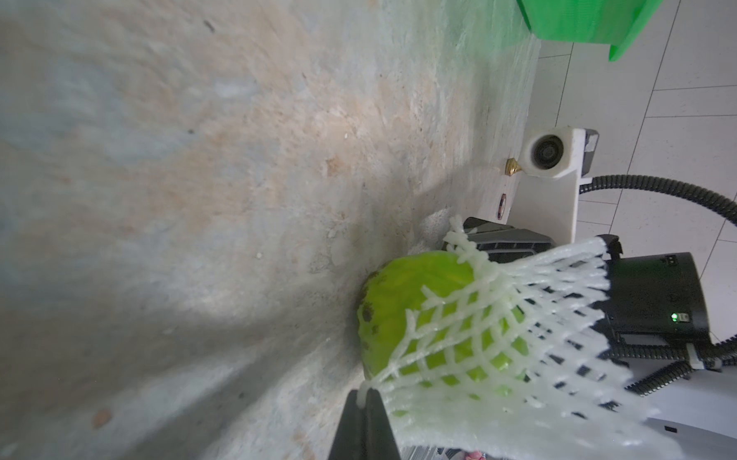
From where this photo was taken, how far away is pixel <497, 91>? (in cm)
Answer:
27.9 centimetres
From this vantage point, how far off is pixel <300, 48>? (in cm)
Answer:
7.7 centimetres
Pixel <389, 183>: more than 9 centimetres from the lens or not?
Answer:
yes
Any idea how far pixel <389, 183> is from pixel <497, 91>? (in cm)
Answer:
21.6 centimetres
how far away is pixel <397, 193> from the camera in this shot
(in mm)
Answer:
140 millimetres
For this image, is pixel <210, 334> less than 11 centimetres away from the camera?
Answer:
yes
